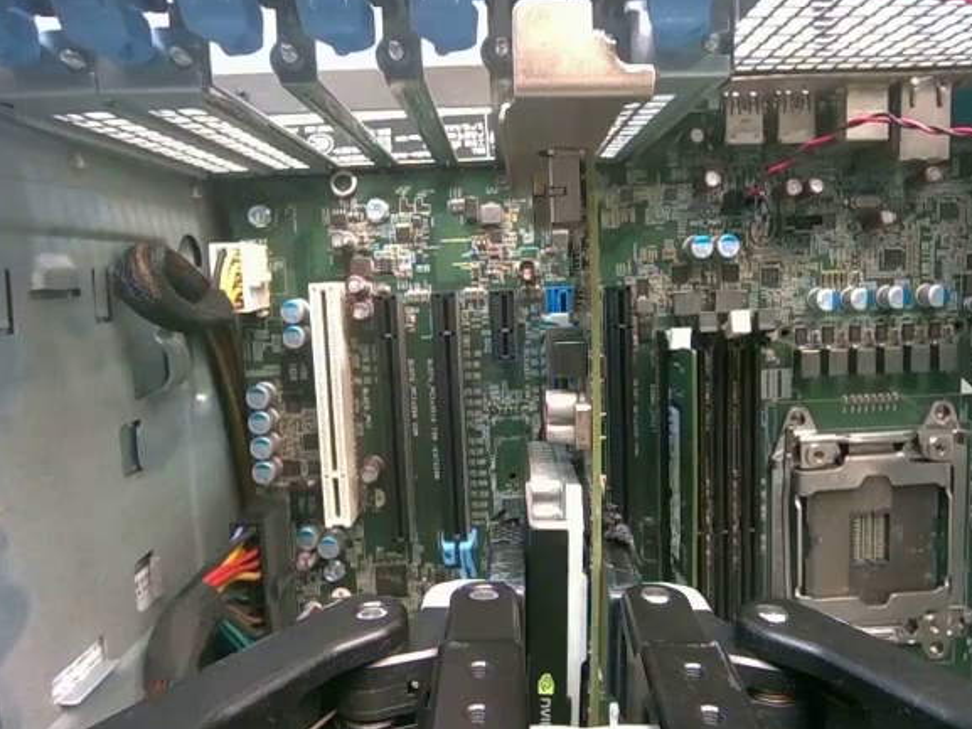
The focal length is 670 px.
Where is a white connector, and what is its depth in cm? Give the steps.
Position in the image: (325, 295)
Edge pixels: (326, 284), (341, 526)
Apparent span = sqrt((341 - 326)^2 + (526 - 284)^2) = 242 px
Real span: about 8.4 cm
Depth = focal length * real span / apparent span = 670 * 8.4 / 242 = 23.3 cm
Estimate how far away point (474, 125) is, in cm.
23.7
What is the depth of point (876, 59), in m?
0.191
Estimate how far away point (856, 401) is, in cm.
24.7
